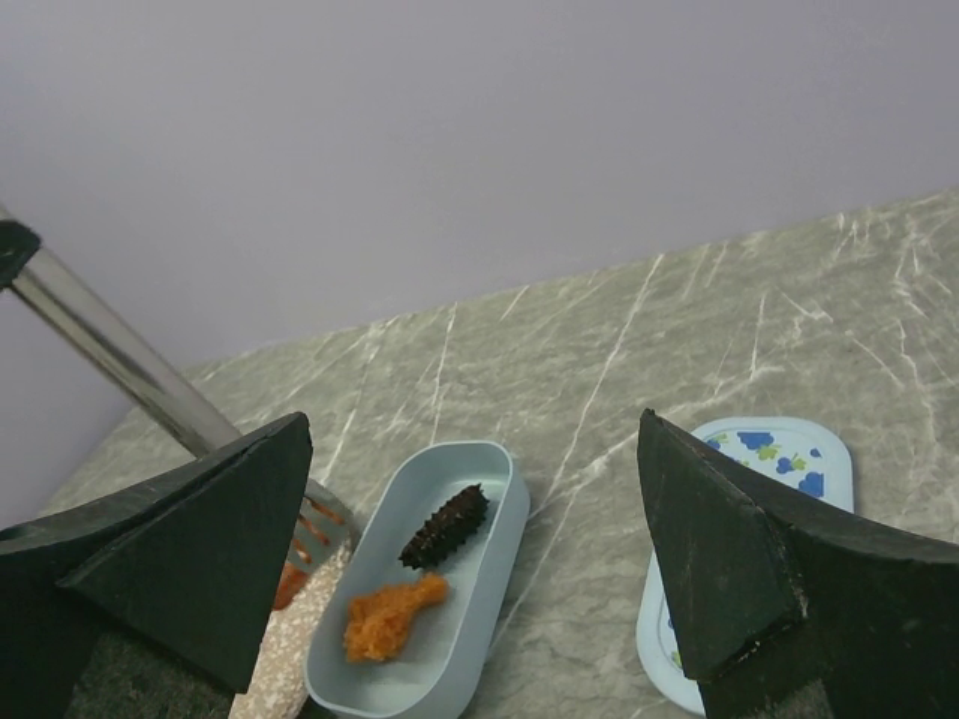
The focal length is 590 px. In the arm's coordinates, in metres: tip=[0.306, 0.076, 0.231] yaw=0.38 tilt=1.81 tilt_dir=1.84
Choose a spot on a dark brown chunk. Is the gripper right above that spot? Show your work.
Dark brown chunk: pixel (444, 525)
Where the gripper would land: below the picture
Error right in the picture: about -0.117 m
Error up in the picture: about 0.149 m
Picture right, in the arm's axes = (cos(yaw), sin(yaw)) = (cos(0.38), sin(0.38)) = (0.929, 0.371)
Picture up, in the arm's axes = (-sin(yaw), cos(yaw)) = (-0.371, 0.929)
Move = error right * picture right + error up * picture up = -0.117 * (0.929, 0.371) + 0.149 * (-0.371, 0.929) = (-0.164, 0.095) m
Target = tip + move = (0.306, 0.076) + (-0.164, 0.095) = (0.142, 0.171) m
Distance to move = sqrt((-0.164)^2 + 0.095^2) = 0.190 m
Lined up (within 0.02 m)? 0.190 >= 0.02, so no
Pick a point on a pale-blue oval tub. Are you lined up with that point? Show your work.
Pale-blue oval tub: pixel (507, 562)
Where the gripper would land: below the picture
Error right in the picture: about -0.077 m
Error up in the picture: about 0.116 m
Picture right, in the arm's axes = (cos(yaw), sin(yaw)) = (cos(0.38), sin(0.38)) = (0.929, 0.371)
Picture up, in the arm's axes = (-sin(yaw), cos(yaw)) = (-0.371, 0.929)
Move = error right * picture right + error up * picture up = -0.077 * (0.929, 0.371) + 0.116 * (-0.371, 0.929) = (-0.115, 0.079) m
Target = tip + move = (0.306, 0.076) + (-0.115, 0.079) = (0.191, 0.155) m
Distance to move = sqrt((-0.115)^2 + 0.079^2) = 0.140 m
Lined up (within 0.02 m)? 0.140 >= 0.02, so no
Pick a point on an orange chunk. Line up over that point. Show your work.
Orange chunk: pixel (393, 617)
Where the gripper would land: below the picture
Error right in the picture: about -0.144 m
Error up in the picture: about 0.084 m
Picture right, in the arm's axes = (cos(yaw), sin(yaw)) = (cos(0.38), sin(0.38)) = (0.929, 0.371)
Picture up, in the arm's axes = (-sin(yaw), cos(yaw)) = (-0.371, 0.929)
Move = error right * picture right + error up * picture up = -0.144 * (0.929, 0.371) + 0.084 * (-0.371, 0.929) = (-0.165, 0.025) m
Target = tip + move = (0.306, 0.076) + (-0.165, 0.025) = (0.141, 0.101) m
Distance to move = sqrt((-0.165)^2 + 0.025^2) = 0.167 m
Lined up already (within 0.02 m)? 0.167 >= 0.02, so no
